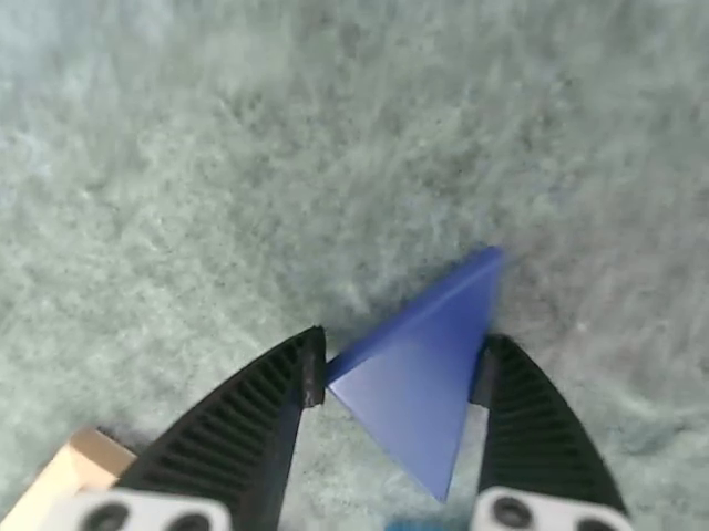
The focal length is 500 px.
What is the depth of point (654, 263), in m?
0.125
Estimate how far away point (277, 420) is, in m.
0.098
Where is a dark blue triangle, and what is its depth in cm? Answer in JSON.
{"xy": [427, 358], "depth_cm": 13.2}
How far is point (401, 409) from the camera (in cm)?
13.7
